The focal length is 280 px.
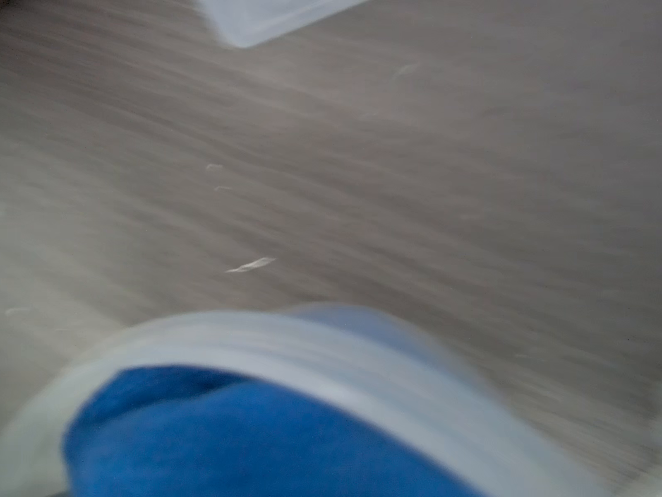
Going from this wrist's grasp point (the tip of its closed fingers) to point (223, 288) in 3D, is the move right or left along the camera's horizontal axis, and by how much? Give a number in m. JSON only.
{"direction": "left", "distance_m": 0.054}

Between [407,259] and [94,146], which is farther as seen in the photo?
[94,146]

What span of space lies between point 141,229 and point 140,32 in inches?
4.42

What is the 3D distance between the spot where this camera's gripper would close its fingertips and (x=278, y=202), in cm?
9.4

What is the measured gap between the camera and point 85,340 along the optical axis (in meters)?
0.158

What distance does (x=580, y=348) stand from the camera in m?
0.126

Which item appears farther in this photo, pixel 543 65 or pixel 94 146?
pixel 94 146

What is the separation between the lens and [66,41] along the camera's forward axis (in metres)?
0.168

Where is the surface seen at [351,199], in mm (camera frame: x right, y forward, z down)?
(10, 142, -23)

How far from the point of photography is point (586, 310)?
5.00 inches

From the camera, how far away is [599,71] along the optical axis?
0.132 meters

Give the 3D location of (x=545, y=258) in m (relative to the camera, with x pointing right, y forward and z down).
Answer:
(0.095, 0.130, 0.004)

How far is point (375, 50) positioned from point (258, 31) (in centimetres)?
6.5

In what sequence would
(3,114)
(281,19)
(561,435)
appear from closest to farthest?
(561,435) < (281,19) < (3,114)

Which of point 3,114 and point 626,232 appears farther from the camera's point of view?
point 3,114

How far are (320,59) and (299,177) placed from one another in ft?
0.194

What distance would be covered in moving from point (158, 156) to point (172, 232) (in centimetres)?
4.3

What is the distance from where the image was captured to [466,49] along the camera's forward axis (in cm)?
13.9

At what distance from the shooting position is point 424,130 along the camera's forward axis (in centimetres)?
14.0

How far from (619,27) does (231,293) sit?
8.42 inches

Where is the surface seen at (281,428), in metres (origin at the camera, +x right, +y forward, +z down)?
(-0.019, 0.101, 0.062)

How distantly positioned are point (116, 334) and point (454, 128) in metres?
0.212

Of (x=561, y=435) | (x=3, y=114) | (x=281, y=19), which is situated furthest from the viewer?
(x=3, y=114)

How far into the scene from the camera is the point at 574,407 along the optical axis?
0.412 ft

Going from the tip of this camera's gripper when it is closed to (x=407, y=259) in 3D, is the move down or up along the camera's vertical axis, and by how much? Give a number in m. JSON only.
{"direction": "up", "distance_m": 0.046}

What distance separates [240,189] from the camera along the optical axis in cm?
15.0

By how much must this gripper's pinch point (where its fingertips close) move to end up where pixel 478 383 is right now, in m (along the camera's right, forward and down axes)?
(0.072, 0.036, 0.006)
